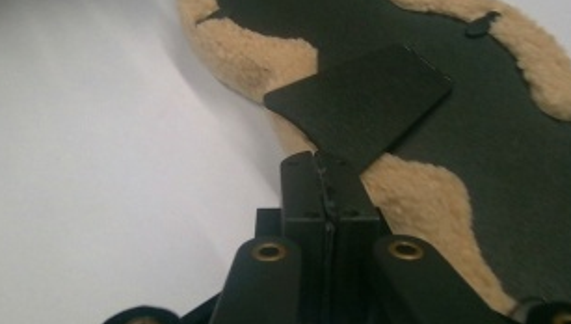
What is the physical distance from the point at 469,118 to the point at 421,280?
120 mm

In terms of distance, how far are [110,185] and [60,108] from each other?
5.8cm

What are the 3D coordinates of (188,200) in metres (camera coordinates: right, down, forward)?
(-0.043, 0.017, 0.179)

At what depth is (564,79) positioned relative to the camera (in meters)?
0.17

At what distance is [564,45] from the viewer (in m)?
0.22

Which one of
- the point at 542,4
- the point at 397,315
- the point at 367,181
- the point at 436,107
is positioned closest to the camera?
the point at 397,315

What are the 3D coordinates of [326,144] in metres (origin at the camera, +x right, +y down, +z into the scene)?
(0.015, -0.007, 0.151)

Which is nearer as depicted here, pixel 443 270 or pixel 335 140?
pixel 443 270

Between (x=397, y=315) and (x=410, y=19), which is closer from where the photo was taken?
(x=397, y=315)

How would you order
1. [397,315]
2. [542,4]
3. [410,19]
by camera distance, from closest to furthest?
[397,315] < [410,19] < [542,4]

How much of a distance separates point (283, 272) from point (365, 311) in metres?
0.02

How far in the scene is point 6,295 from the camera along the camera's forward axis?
15.9cm

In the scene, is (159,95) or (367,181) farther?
(159,95)

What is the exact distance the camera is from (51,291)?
0.523 feet

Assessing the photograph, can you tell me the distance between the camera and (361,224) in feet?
0.25

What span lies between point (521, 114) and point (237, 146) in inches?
4.81

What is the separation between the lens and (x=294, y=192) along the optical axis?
0.09m

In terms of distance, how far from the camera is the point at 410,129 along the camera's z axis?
0.16 metres

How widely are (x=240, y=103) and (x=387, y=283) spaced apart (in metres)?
0.16

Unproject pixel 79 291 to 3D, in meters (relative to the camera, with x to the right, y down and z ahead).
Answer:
(-0.082, 0.052, 0.159)

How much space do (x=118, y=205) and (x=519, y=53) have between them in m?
0.19

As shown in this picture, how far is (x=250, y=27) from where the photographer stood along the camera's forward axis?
0.634ft

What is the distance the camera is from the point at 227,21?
194 millimetres
